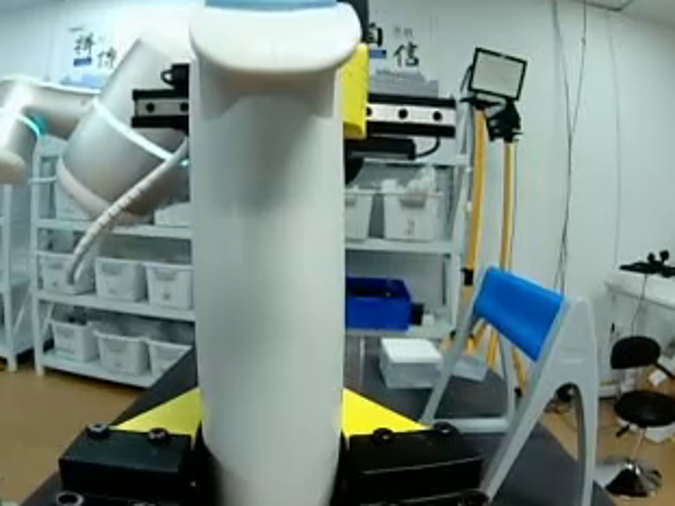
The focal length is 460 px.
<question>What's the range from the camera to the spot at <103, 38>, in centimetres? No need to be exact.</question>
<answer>260</answer>
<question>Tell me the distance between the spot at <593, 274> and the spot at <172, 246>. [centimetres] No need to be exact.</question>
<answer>272</answer>
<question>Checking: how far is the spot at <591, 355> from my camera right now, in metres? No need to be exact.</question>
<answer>0.38</answer>
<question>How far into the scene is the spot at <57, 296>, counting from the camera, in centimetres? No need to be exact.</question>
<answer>222</answer>
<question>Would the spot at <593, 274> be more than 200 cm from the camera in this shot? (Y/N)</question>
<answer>Y</answer>
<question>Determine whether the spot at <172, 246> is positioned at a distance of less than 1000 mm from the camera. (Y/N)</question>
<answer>N</answer>
